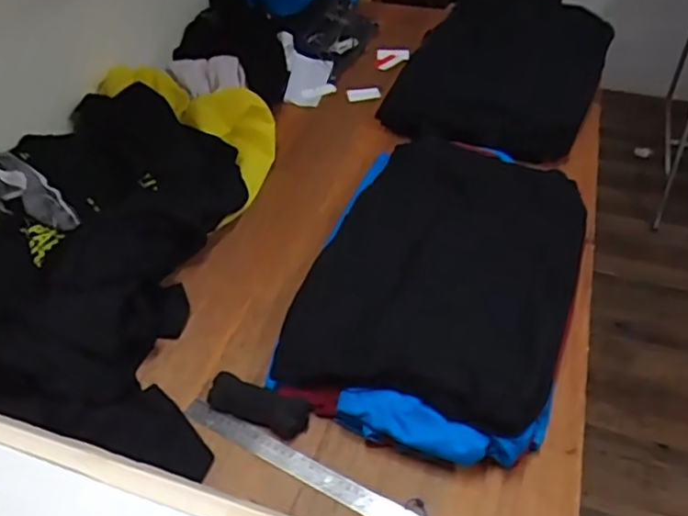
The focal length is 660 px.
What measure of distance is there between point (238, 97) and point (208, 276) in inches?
13.51

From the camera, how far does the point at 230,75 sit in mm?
1278

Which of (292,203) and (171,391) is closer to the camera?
(171,391)

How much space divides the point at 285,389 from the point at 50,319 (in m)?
0.307

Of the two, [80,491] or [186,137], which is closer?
[80,491]

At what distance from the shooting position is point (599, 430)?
1.661 m

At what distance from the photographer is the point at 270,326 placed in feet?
3.017

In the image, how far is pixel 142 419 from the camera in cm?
79.6

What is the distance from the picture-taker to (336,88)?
1368 millimetres

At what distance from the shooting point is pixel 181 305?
0.933 m

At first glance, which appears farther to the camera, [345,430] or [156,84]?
[156,84]

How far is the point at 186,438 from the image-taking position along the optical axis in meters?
0.797

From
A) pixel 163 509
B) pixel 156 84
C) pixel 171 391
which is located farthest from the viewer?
pixel 156 84

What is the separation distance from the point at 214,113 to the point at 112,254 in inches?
13.45

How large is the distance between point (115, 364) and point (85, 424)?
0.263 ft

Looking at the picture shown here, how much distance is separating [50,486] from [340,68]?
104.6 centimetres

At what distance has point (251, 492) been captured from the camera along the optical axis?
30.12 inches

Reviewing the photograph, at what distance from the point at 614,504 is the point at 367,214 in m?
0.991

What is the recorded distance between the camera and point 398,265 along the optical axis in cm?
103.3

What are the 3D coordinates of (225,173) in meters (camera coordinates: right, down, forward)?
(-0.199, -0.141, 1.095)

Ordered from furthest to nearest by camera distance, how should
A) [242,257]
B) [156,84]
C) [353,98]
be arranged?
1. [353,98]
2. [156,84]
3. [242,257]

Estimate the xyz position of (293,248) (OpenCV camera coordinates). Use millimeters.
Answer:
(-81, -16, 1045)

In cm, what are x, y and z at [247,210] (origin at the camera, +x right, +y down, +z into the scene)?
(-16.5, -8.1, 111.5)
